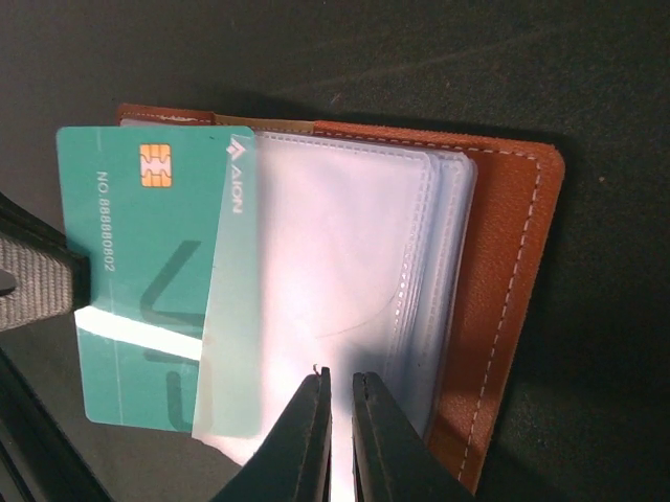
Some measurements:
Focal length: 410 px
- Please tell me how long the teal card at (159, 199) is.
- It's 8.6 cm long.
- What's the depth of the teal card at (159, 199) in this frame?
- About 10.7 cm.
